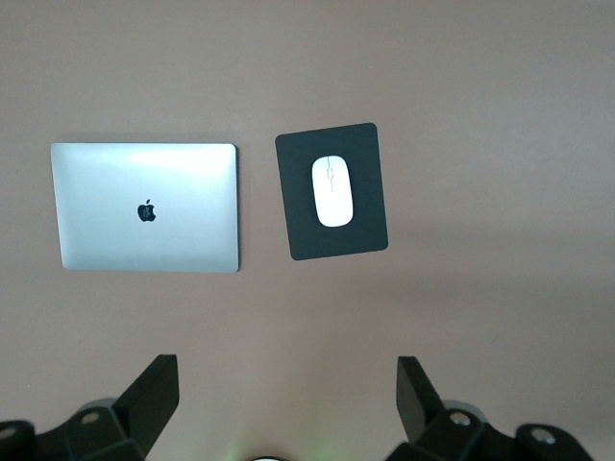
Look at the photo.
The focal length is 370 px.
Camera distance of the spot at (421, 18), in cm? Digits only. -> 56.9
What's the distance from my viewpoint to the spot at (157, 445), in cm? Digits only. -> 68.8
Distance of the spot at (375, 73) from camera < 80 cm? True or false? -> true
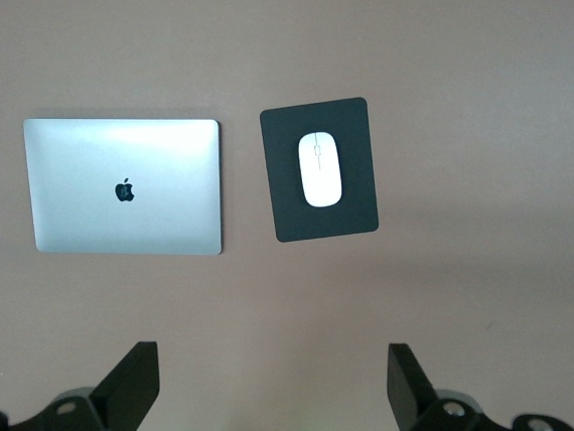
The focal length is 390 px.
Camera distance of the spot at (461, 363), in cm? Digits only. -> 64.9
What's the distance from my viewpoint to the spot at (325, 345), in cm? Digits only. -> 65.4
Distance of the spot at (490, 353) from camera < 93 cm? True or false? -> true
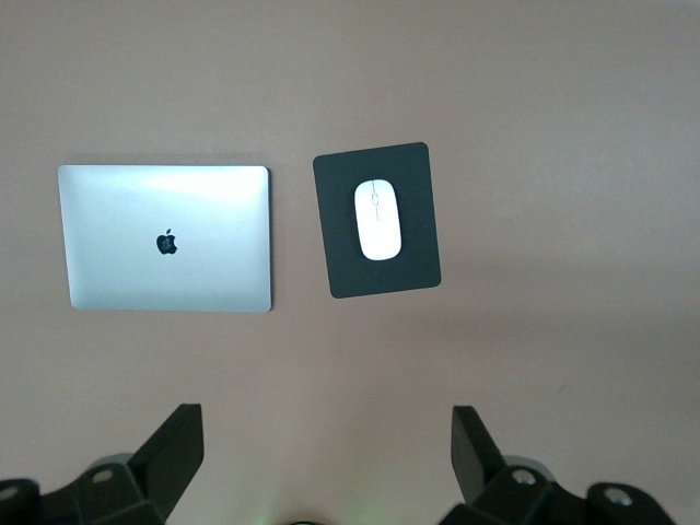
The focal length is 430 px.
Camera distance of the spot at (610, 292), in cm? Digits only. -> 62.6
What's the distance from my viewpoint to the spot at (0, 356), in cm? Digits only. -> 65.1
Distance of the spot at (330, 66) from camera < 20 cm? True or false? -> false
